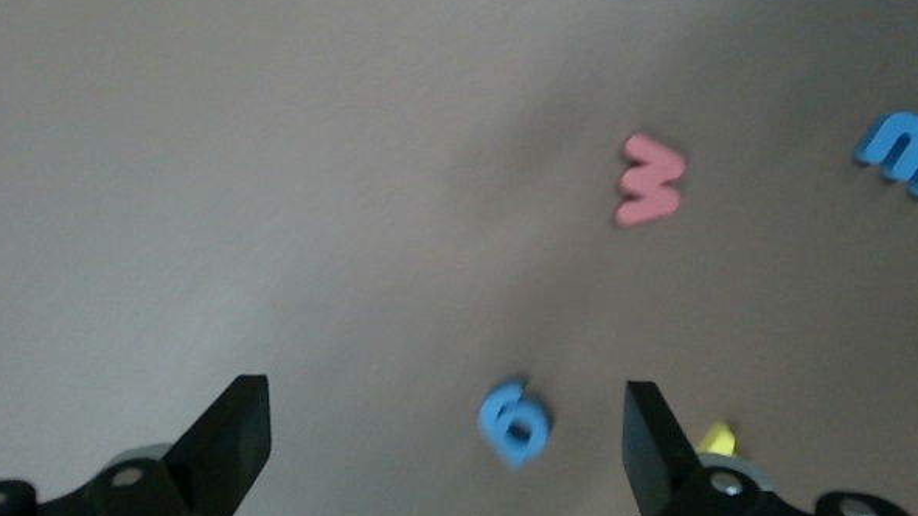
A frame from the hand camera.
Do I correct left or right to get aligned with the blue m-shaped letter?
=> Right.
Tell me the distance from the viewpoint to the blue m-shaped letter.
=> 24.1 cm.
